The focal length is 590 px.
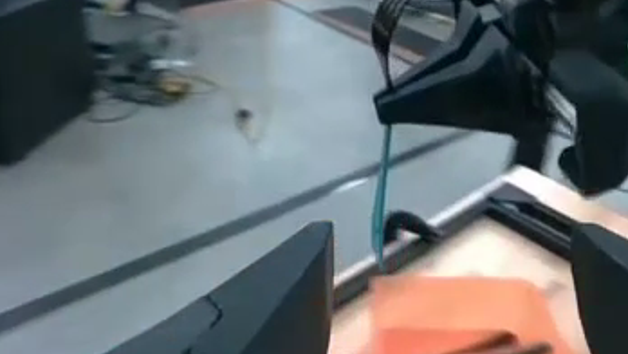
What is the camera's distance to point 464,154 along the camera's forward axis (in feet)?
9.022

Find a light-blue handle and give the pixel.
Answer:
(383, 183)

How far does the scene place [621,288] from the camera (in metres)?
0.081

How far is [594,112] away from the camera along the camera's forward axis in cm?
22.5

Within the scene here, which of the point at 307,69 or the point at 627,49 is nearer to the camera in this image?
the point at 627,49

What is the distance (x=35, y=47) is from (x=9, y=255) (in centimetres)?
82.3

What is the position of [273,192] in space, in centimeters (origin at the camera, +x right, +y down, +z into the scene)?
(-15.1, 5.9, 237.5)

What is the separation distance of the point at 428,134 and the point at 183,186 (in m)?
1.223

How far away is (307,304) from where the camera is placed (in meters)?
0.086

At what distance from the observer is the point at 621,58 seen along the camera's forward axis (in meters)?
0.278

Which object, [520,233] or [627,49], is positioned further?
[520,233]

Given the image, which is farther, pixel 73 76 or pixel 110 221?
pixel 73 76

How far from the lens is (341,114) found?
3015mm

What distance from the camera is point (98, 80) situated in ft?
9.994

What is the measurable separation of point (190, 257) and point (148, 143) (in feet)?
2.558

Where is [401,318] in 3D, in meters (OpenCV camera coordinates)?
(0.097, 0.154, 0.640)

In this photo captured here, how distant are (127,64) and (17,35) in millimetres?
1037

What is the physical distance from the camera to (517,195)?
85.4 centimetres
